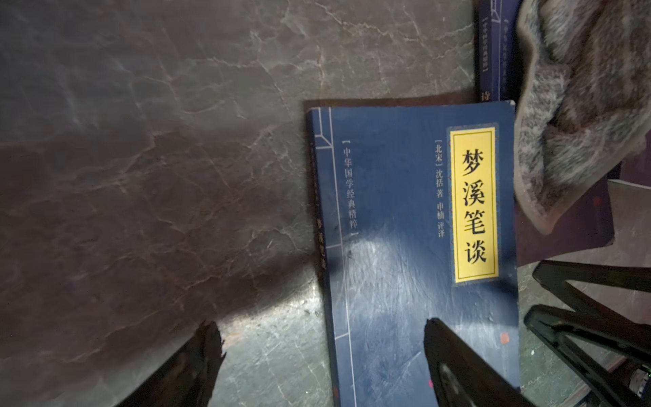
How big is the depth gap between the point at <391, 318> and the point at <249, 221>?
2.4 cm.

The point at <262, 42> — depth?
11.1 cm.

Find the distance between the point at <121, 256> and the camera.
9.7 cm.

Guess how far the point at <212, 63> is from the lens.
10.4 cm.

